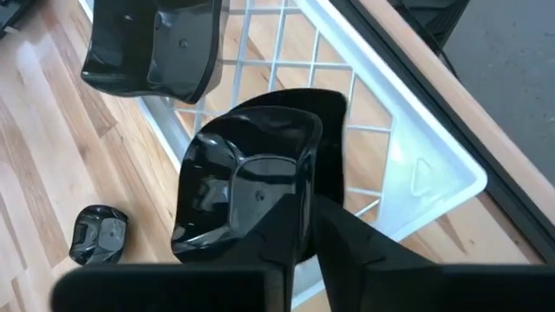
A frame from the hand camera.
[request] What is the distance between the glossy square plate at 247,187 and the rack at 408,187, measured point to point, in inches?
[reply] 3.5 inches
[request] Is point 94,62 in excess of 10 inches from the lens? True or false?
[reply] false
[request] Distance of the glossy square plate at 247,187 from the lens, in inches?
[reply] 4.7 inches
